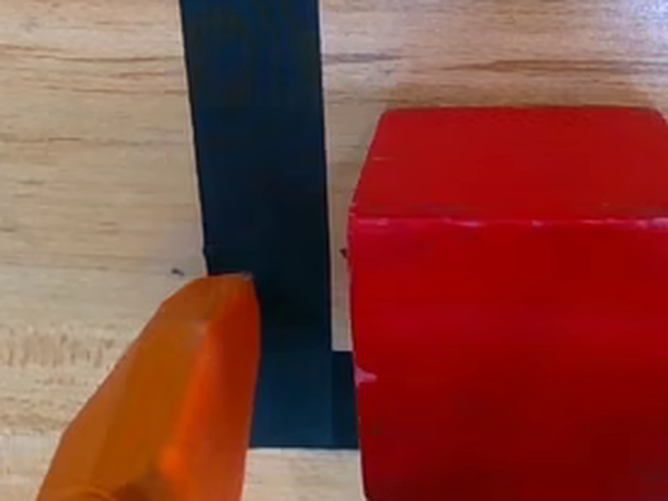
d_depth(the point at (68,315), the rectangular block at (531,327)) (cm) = 6
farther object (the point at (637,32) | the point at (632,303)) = point at (637,32)
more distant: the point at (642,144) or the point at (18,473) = point at (18,473)
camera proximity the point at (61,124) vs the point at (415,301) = point at (415,301)
